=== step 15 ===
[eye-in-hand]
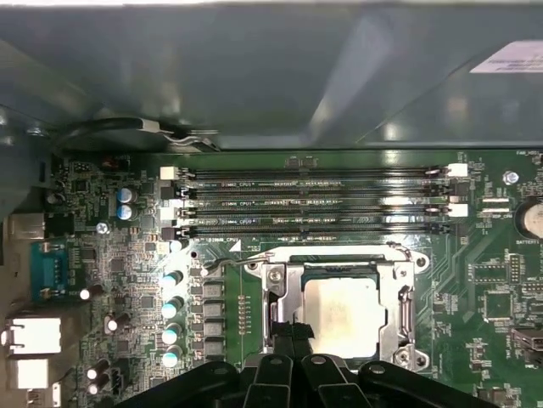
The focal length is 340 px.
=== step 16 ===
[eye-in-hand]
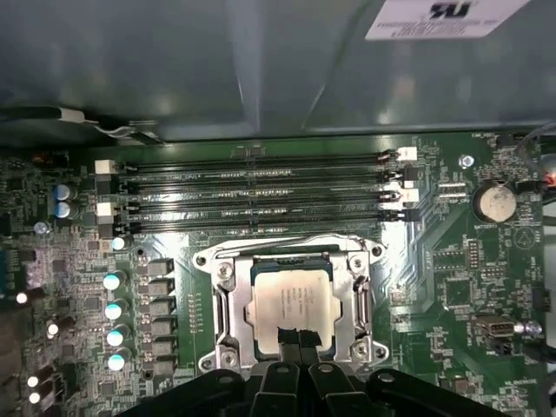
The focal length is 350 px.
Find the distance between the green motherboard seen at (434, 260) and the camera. 7.5 inches.
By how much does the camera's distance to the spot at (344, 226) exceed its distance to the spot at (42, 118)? 2.2 inches.
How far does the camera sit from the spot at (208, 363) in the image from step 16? 7.3 inches.
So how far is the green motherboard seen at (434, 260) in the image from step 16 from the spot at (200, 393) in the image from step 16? 5.8 inches.
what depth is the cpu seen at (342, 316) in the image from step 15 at 7.2 inches.
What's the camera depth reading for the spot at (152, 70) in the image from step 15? 3.6 inches.
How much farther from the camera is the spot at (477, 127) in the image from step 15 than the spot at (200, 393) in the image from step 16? 2.1 inches.
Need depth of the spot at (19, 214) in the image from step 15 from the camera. 6.3 inches.
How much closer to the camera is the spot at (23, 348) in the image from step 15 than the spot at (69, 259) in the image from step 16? 1.0 inches.
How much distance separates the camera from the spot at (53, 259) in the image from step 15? 7.1 inches.
